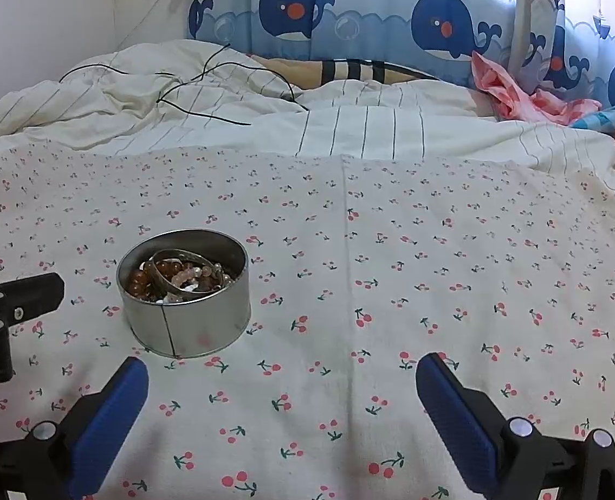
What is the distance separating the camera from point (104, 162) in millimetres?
518

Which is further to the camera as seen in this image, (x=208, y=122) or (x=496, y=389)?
(x=208, y=122)

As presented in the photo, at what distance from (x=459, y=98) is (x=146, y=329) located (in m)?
0.930

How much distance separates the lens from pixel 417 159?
0.499 m

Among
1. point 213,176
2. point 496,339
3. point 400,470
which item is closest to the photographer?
point 400,470

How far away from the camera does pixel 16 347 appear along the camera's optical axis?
0.188 m

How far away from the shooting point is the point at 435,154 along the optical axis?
555 mm

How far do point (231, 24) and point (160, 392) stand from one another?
1074mm

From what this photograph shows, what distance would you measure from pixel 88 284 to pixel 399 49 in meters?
1.024

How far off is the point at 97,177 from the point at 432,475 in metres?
0.594

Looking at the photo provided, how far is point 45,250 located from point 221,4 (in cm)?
94.7

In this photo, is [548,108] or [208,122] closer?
[208,122]

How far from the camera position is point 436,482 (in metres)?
0.133

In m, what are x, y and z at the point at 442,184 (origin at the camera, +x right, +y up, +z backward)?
(0.182, 0.089, -0.419)

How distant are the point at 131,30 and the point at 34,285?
1183 mm

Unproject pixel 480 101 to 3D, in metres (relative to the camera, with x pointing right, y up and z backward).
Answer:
(0.489, 0.419, -0.780)

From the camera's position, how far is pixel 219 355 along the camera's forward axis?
21.1cm

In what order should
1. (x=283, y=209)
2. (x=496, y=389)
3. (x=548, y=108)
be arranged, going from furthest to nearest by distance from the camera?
(x=548, y=108)
(x=283, y=209)
(x=496, y=389)

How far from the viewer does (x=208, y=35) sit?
88.9cm

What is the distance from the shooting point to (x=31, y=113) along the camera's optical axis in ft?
1.626

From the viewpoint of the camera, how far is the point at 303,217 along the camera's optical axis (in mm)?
365

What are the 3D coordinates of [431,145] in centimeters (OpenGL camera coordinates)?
(23.0, 19.4, -56.7)

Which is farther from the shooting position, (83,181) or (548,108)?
(548,108)
